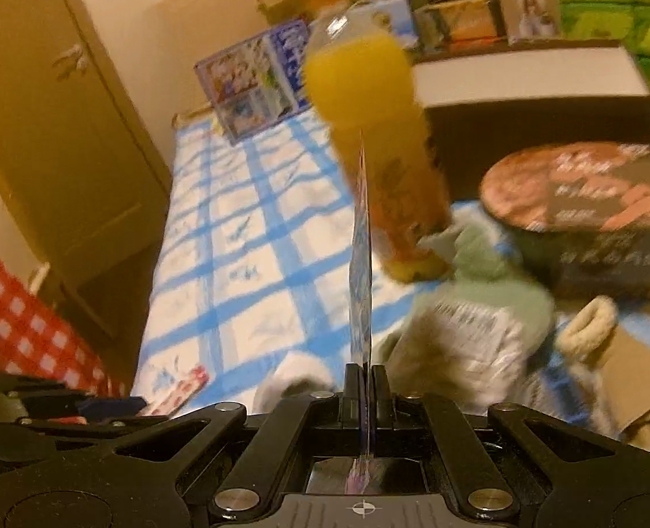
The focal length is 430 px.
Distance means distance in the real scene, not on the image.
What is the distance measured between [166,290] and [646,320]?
54.5 centimetres

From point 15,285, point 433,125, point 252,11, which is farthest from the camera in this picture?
point 252,11

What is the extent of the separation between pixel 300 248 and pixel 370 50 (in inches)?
10.68

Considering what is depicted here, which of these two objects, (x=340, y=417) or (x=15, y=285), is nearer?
(x=340, y=417)

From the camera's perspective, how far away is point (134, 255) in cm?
198.0

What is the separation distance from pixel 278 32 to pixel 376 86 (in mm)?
757

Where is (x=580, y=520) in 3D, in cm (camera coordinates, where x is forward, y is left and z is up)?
(4.9, -3.8, -3.9)

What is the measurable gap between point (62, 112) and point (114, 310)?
0.899 metres

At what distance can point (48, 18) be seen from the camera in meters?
1.337

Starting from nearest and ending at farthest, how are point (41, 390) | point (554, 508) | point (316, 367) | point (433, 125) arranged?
point (554, 508)
point (41, 390)
point (316, 367)
point (433, 125)

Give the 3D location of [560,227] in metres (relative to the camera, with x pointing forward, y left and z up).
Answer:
(0.251, -0.153, 0.024)

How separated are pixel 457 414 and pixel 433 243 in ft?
0.921

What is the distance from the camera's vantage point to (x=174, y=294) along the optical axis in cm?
53.9

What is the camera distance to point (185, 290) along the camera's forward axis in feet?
1.768

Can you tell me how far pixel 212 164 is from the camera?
0.940 metres

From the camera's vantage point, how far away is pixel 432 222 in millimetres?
367

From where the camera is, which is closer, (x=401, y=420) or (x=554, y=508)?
(x=554, y=508)

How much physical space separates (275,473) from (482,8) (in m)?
0.888

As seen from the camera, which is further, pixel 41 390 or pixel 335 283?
pixel 335 283

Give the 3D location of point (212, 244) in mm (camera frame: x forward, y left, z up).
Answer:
(612, 163, 29)

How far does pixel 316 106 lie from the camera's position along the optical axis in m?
0.333

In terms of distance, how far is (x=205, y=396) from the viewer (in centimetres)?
37.6

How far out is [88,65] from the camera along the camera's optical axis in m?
1.503
